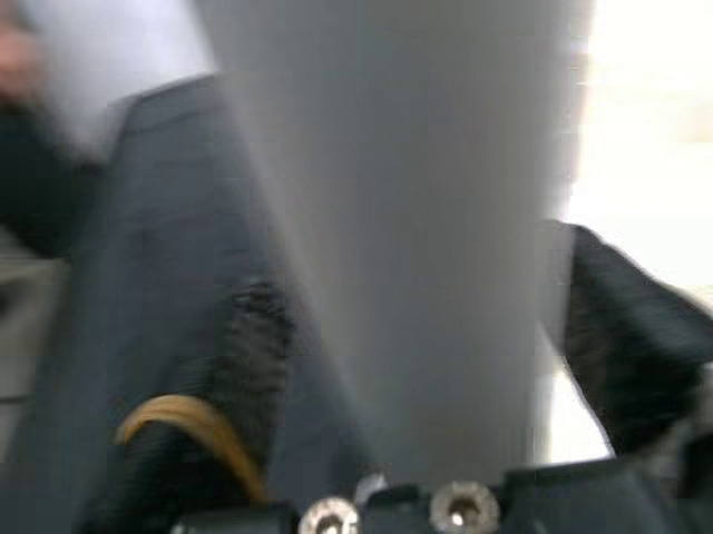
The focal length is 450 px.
1. What's the z-distance of the spot at [299, 174] from the camera? A rough figure will do.
Around 61 millimeters
2. If you stretched a string from the spot at [309, 210] straight to the spot at [325, 131], how long would it be? A rough figure will do.
Around 13 millimeters
3. Estimate depth: the spot at [583, 495]. A rough figure will do.
Around 54 millimeters
4. I'd like the distance from the camera to the spot at [554, 148]. A rough figure will do.
Around 62 millimeters
5. Is the spot at [325, 131] at less than 80 millimeters from the camera?
Yes
6. The spot at [554, 148] and the spot at [536, 92]: distance? A rough figure will do.
Around 8 millimeters
